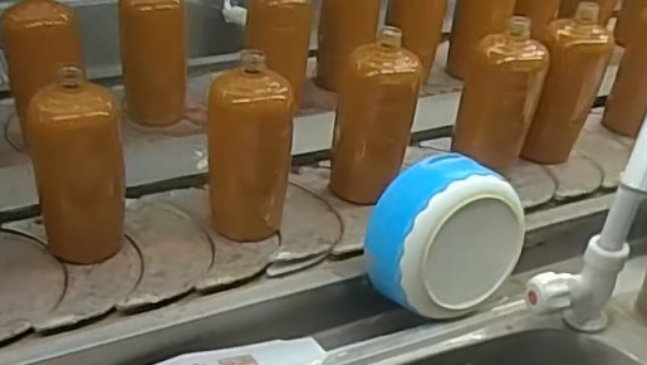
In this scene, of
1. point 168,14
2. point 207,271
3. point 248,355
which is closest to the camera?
point 248,355

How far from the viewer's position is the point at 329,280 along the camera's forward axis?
702 millimetres

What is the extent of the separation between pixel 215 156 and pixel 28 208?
22.3 centimetres

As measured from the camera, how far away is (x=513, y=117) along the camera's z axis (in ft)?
2.88

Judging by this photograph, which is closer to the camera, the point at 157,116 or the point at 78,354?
the point at 78,354

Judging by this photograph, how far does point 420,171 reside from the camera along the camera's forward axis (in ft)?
2.30

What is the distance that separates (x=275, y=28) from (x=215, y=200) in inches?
12.20

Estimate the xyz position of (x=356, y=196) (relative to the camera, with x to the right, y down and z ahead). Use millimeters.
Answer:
(36, 19, 865)

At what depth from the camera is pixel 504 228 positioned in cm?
70.2

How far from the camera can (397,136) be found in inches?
32.60

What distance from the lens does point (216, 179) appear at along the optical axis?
2.437 ft

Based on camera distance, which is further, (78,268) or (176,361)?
(78,268)

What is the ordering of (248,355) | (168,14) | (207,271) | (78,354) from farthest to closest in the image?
1. (168,14)
2. (207,271)
3. (248,355)
4. (78,354)

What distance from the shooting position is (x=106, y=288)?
67.1 cm

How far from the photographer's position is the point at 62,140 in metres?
0.64

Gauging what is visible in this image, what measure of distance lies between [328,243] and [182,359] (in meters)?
0.21

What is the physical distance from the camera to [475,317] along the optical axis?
737 millimetres

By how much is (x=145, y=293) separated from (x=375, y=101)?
0.32m

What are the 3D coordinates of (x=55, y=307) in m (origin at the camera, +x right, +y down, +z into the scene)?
(-0.250, 0.116, 0.638)

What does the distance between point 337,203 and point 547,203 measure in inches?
9.86

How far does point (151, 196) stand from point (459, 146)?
375 mm

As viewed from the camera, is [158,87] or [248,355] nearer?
[248,355]

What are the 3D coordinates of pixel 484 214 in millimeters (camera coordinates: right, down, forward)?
(146, 31, 685)
